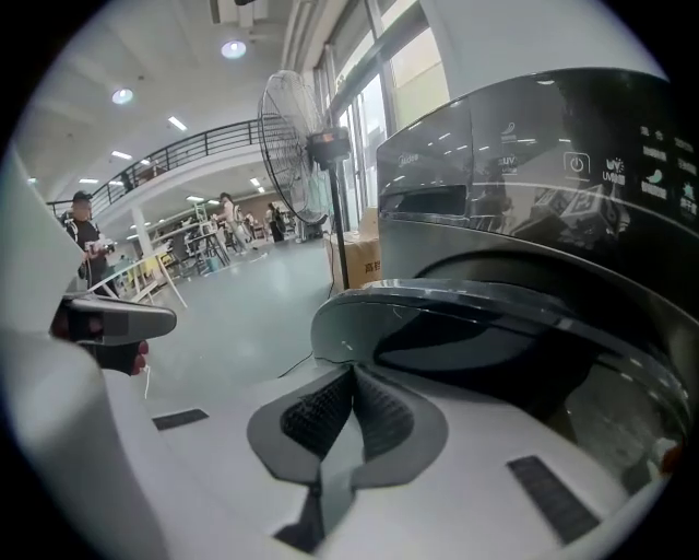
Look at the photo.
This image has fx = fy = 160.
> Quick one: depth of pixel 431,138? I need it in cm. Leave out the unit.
14.2
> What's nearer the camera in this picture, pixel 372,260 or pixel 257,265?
pixel 372,260
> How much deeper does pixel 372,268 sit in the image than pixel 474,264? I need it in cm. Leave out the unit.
115.1
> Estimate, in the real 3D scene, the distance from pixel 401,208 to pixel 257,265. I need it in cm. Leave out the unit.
316.3
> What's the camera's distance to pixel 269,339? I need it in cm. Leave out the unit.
108.3
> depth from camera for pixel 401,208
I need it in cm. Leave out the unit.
23.8
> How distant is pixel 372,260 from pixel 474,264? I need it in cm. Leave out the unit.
112.9
